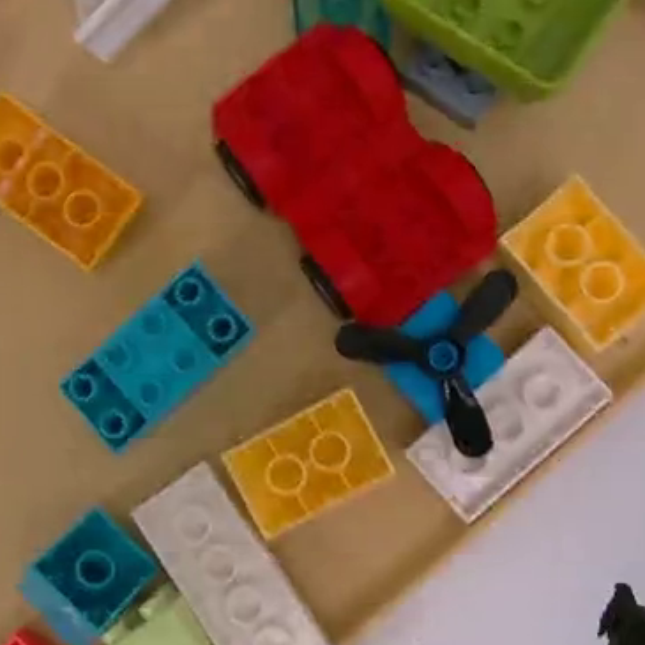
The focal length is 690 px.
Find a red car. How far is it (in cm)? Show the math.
Position in the image: (387, 211)
Opposite edges: (269, 62), (441, 289)
Size in the image = √((441 − 269)² + (289 − 62)²) = 285 px
True size ≈ 9.4 cm
Depth = focal length × true size ÷ size in the image = 690 × 9.4 ÷ 285 = 22.8 cm
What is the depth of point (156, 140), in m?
0.253
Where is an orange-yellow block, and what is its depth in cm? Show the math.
Position in the image: (62, 193)
Opposite edges: (18, 218), (73, 144)
Size in the image = √((73 − 18)² + (218 − 144)²) = 92 px
True size ≈ 3.1 cm
Depth = focal length × true size ÷ size in the image = 690 × 3.1 ÷ 92 = 23.2 cm
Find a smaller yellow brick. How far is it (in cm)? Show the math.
Position in the image: (599, 281)
Opposite edges: (535, 211), (633, 325)
Size in the image = √((633 − 535)² + (325 − 211)²) = 150 px
True size ≈ 4.7 cm
Depth = focal length × true size ÷ size in the image = 690 × 4.7 ÷ 150 = 21.6 cm
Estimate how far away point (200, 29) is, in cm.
25.1
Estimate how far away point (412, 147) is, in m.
0.220
